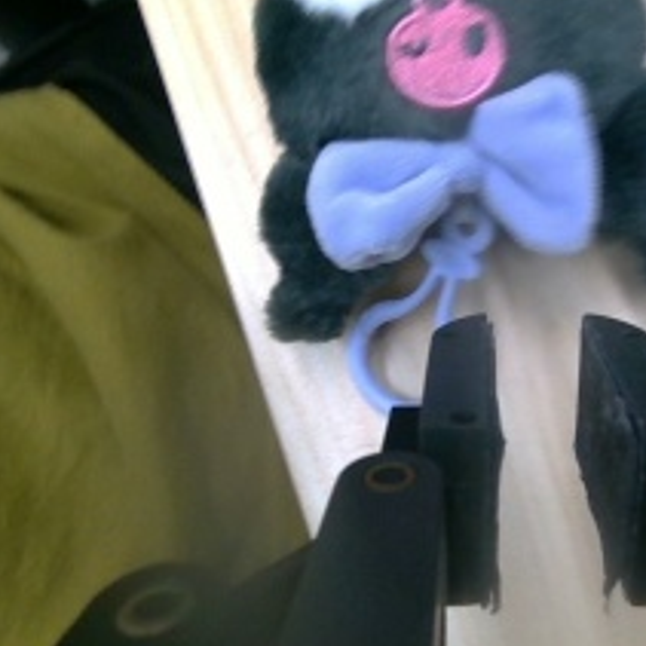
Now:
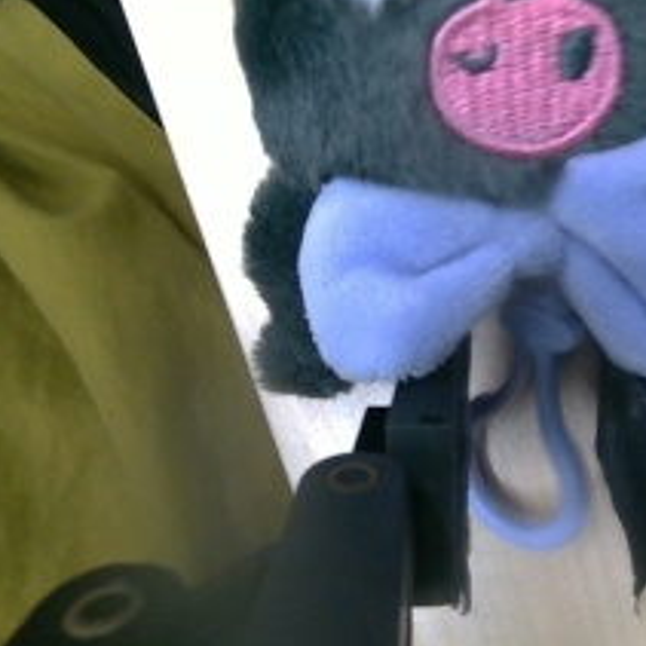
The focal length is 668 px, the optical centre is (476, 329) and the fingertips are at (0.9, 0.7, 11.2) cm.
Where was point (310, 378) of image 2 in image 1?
[312, 317]
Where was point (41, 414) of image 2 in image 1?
[50, 407]
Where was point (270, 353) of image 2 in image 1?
[278, 306]
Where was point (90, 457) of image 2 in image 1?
[89, 449]
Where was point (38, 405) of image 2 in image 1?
[48, 399]
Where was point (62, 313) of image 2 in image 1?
[78, 314]
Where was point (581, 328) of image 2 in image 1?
[494, 226]
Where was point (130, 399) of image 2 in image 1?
[132, 384]
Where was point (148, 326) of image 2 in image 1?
[151, 325]
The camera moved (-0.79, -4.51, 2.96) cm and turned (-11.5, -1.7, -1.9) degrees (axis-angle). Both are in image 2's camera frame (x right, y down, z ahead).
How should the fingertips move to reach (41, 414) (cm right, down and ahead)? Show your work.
Match in image 1: (50, 407)
Lens distortion: small
With the camera's turn undone = (50, 407) rotated by (11.5, 1.7, 1.9) degrees = (78, 259)
Parallax in y = 259 - 414 = -155 px
Pixels from centre = 259 - 329 = -70 px
Depth = (focal length * move down - pixels from centre * move ahead) / parallax = (668 * (-4.51) - (-70) * 2.96) / (-155) = (-3012.68 - (-207.2)) / (-155) = -2805.48 / (-155) = 18.1 cm
Right of the camera = (x - centre x) * depth / focal length = (41 - 476) * 18.1 / 668 = -11.8 cm
Down from the camera = (y - centre y) * depth / focal length = (414 - 329) * 18.1 / 668 = 2.3 cm
From the fingertips = (right, down, depth) - fingertips = (-11.8, 2.3, 18.1) - (0.9, 0.7, 11.2) = (-12.7, 1.6, 6.9) cm
Would the fingertips close on that exact spot? no
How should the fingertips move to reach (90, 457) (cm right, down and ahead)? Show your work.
Match in image 1: (89, 449)
Lens distortion: small
With the camera's turn undone = (89, 449) rotated by (11.5, 1.7, 1.9) degrees = (119, 301)
Parallax in y = 301 - 457 = -156 px
Pixels from centre = 301 - 329 = -28 px
Depth = (focal length * move down - pixels from centre * move ahead) / parallax = (668 * (-4.51) - (-28) * 2.96) / (-156) = (-3012.68 - (-82.88)) / (-156) = -2929.8 / (-156) = 18.8 cm
Right of the camera = (x - centre x) * depth / focal length = (90 - 476) * 18.8 / 668 = -10.9 cm
Down from the camera = (y - centre y) * depth / focal length = (457 - 329) * 18.8 / 668 = 3.6 cm
From the fingertips = (right, down, depth) - fingertips = (-10.9, 3.6, 18.8) - (0.9, 0.7, 11.2) = (-11.8, 2.9, 7.6) cm
Would the fingertips close on that exact spot? no
